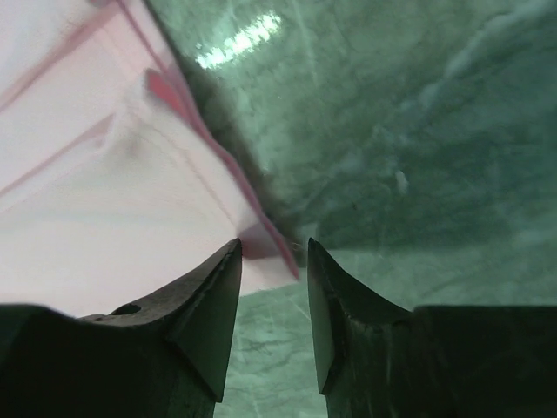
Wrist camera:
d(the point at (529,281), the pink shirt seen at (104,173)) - 191 mm
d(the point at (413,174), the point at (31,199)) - 193 mm
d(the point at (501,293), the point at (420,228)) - 47 mm
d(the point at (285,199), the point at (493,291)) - 96 mm
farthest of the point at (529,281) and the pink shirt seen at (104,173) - the pink shirt seen at (104,173)
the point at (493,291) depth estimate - 144 mm
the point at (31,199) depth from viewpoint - 183 mm
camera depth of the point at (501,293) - 143 mm
